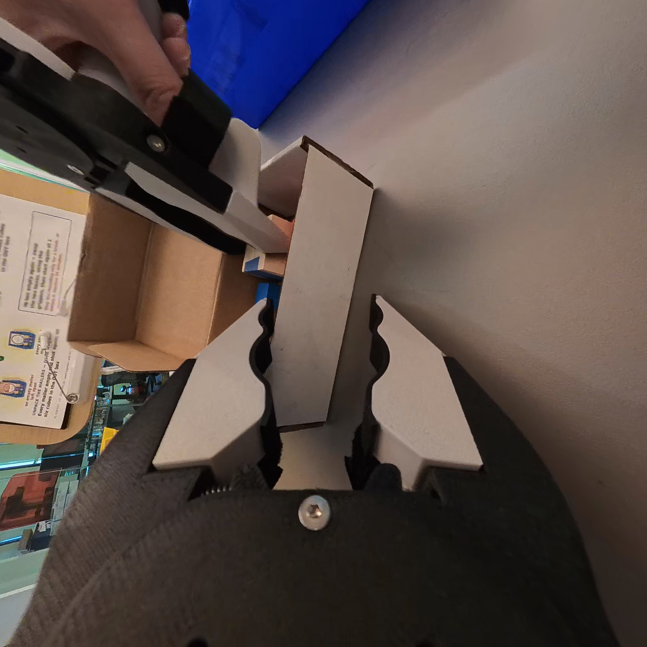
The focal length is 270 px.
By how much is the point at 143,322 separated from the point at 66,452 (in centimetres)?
463.5

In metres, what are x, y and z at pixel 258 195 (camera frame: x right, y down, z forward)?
(-0.050, -0.098, 0.209)

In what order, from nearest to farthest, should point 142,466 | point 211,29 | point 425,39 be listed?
point 142,466 < point 425,39 < point 211,29

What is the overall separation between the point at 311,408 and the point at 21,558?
378.5 centimetres

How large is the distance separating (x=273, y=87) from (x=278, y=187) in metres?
0.183

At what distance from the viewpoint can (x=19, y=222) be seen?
336 millimetres

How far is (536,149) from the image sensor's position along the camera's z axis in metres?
0.103

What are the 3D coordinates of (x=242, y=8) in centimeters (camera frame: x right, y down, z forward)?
(-6.2, -24.3, 20.9)

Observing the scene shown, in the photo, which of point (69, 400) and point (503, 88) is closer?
point (503, 88)

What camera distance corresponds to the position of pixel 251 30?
226 millimetres

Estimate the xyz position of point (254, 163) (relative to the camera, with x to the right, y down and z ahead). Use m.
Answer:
(-0.040, -0.091, 0.155)

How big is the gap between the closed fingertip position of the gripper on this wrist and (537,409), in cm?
10.5

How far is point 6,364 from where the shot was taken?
1.131ft

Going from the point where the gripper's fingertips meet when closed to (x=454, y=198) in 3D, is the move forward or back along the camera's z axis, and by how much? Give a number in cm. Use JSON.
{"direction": "back", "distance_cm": 2.6}

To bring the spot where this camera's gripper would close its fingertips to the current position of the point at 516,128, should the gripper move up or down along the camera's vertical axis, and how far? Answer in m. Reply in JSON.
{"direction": "up", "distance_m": 0.064}

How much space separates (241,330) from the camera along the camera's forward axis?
0.347ft

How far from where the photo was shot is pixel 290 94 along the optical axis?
0.956ft

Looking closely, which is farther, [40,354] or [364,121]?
[40,354]

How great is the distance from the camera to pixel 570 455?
0.276ft

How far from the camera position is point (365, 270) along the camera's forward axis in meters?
0.165

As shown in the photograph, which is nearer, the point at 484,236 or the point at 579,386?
the point at 579,386

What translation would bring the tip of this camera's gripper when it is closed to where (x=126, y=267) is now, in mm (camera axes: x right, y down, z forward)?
(-187, -39, 106)

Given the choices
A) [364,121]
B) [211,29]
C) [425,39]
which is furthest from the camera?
[211,29]

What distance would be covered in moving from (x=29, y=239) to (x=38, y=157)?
0.318 m

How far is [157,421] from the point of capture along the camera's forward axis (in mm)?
72

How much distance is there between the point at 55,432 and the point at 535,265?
1.777 ft

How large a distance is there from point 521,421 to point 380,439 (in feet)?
0.196
